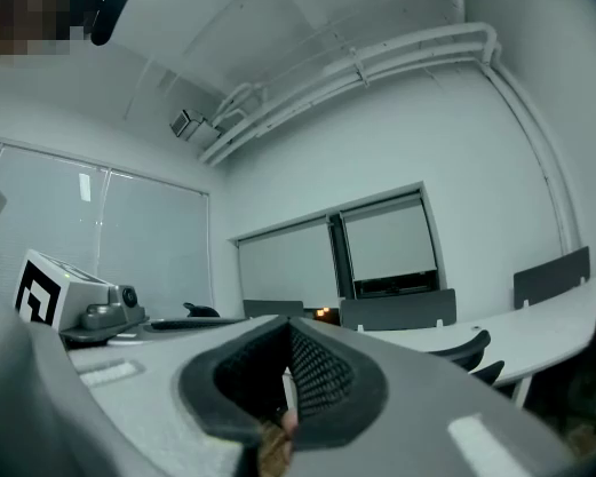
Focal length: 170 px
The range from the camera to the spot at pixel (159, 230) is 1.44 meters.
In the comparison between the spot at pixel (271, 301) and the spot at pixel (412, 284), the closer to the camera is the spot at pixel (412, 284).
The spot at pixel (197, 229) lies at a distance from the spot at pixel (327, 238) of about 1.47 meters.
As the crow flies, the spot at pixel (271, 301) to the spot at pixel (294, 113) is 1.89 meters.
Of the spot at pixel (340, 248) and the spot at pixel (197, 229), nearest the camera position is the spot at pixel (340, 248).
In camera coordinates, the spot at pixel (327, 238) has a depth of 1.62 meters.
